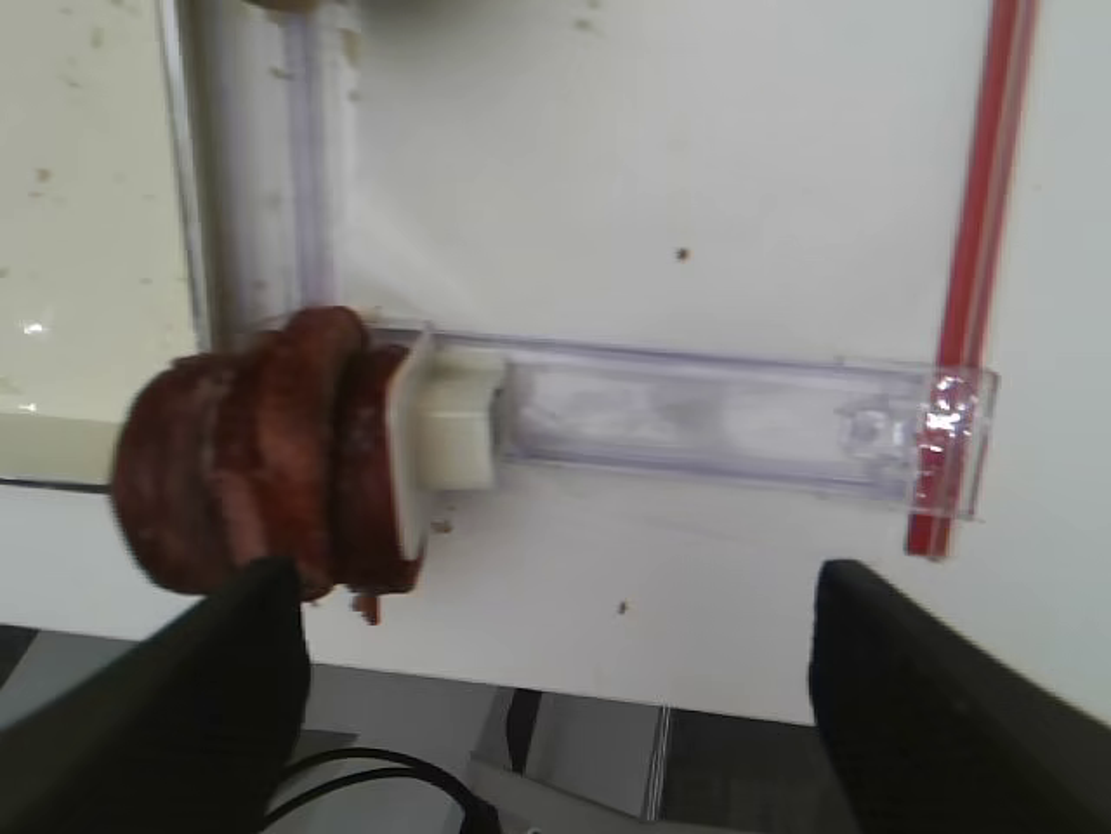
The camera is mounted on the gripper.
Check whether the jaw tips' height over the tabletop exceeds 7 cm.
yes
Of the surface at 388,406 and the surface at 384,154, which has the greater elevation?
the surface at 388,406
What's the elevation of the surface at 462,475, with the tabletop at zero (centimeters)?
~4.5 cm
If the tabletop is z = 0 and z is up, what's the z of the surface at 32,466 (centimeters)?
~2.1 cm
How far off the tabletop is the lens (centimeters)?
~21.4 cm
